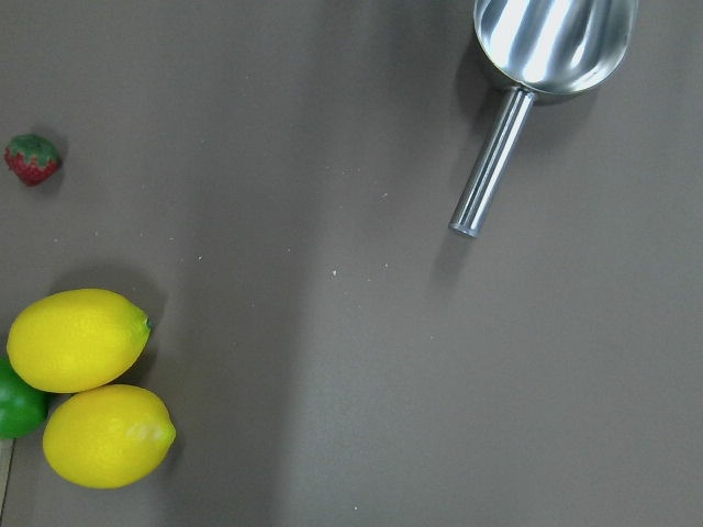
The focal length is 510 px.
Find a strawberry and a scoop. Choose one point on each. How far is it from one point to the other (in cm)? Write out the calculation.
Strawberry: at (33, 158), depth ≈ 33.7 cm
Scoop: at (550, 49), depth ≈ 32.4 cm
Difference across the image ≈ 34.6 cm
Depth difference = 33.7 − 32.4 = 1.3 cm
Total distance = √(difference across the image² + depth difference²) = √(34.6² + 1.3²) = 34.6 cm
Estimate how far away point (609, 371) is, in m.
0.360
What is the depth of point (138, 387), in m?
0.350
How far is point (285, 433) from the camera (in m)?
0.373
